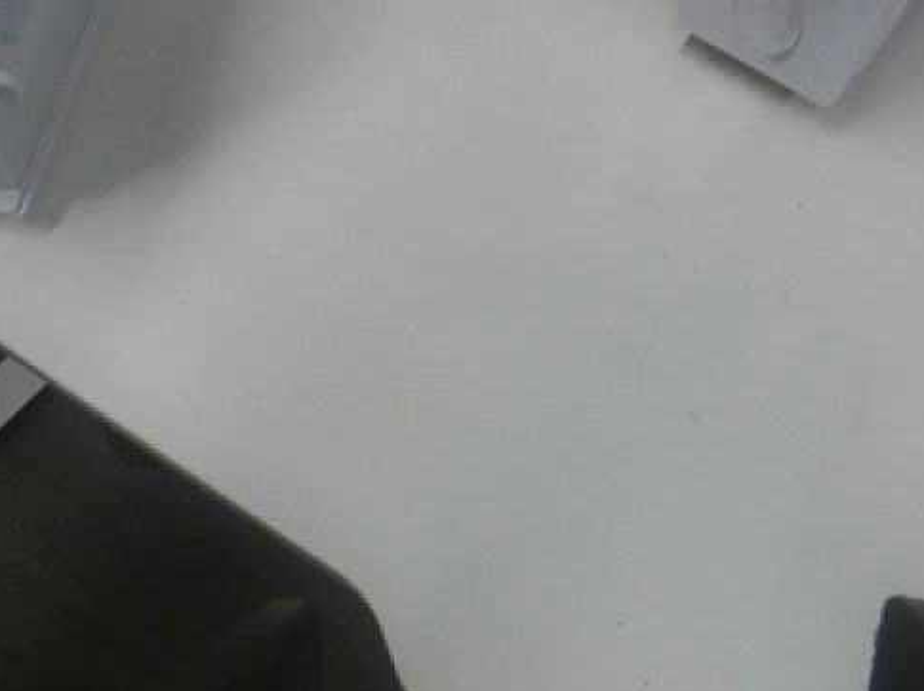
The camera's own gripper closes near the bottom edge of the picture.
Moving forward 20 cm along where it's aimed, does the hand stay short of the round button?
Yes
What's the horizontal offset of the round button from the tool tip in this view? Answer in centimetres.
Right: 9.3 cm
